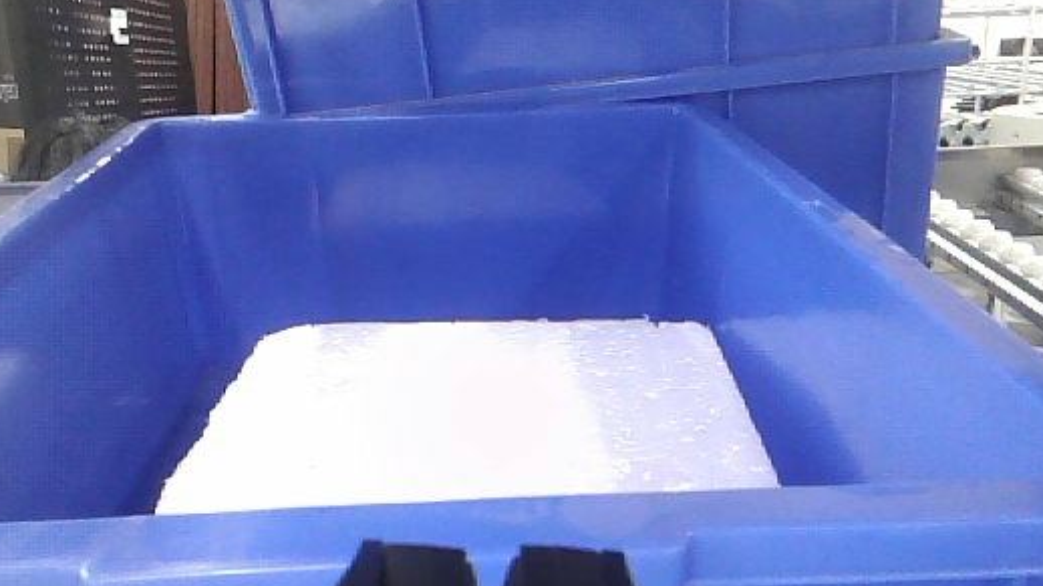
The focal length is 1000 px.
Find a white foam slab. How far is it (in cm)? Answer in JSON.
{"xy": [343, 411], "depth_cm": 45.4}
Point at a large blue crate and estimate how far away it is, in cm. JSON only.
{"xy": [820, 53], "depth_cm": 61.3}
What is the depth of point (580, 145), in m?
0.624
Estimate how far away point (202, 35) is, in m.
1.958
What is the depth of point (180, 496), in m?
0.396
